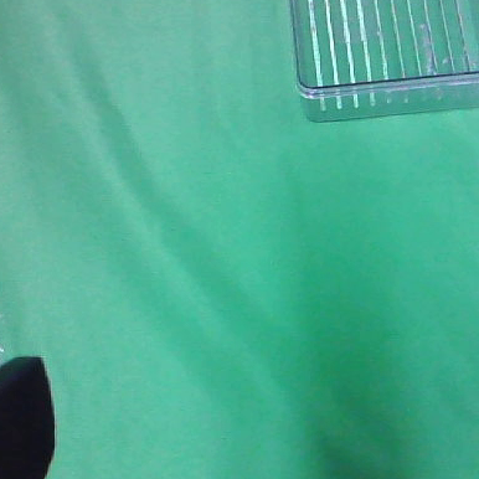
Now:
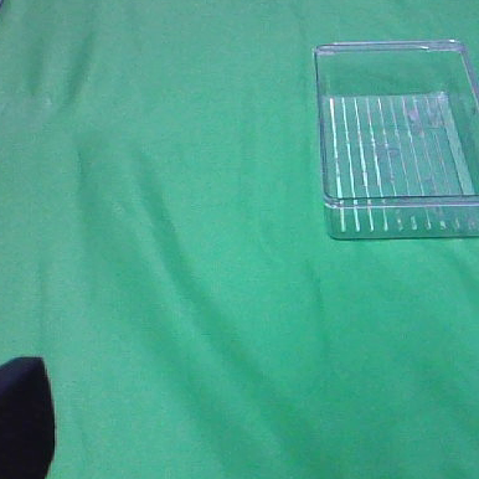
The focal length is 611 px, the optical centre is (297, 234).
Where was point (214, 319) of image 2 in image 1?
[185, 233]
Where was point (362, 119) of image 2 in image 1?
out of view
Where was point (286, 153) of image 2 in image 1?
out of view
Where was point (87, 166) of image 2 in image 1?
[3, 35]
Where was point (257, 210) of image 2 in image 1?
[220, 85]
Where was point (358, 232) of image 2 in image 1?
[340, 111]
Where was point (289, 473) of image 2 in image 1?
[281, 399]
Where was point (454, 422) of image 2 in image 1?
[447, 333]
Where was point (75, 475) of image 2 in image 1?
[63, 418]
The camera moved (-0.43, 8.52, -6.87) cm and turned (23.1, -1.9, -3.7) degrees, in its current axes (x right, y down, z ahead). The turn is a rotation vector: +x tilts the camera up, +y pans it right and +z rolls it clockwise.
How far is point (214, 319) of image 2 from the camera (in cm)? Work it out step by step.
In image 1: (185, 233)
Lens distortion: small
Without the rotation = (185, 233) rotated by (-23.1, 1.9, 3.7) degrees = (190, 485)
Parallax in y = 485 - 319 = 166 px
Pixels from centre = 485 - 234 = 251 px
Depth = (focal length · move down - pixels from centre · move ahead) / parallax = (611 · 8.52 - 251 · (-6.87)) / 166 = (5205.72 - (-1724.37)) / 166 = 6930.09 / 166 = 41.7 cm
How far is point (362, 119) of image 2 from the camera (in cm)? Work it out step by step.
In image 1: out of view, so can't triangulate
Estimated depth ≈ 55.2 cm
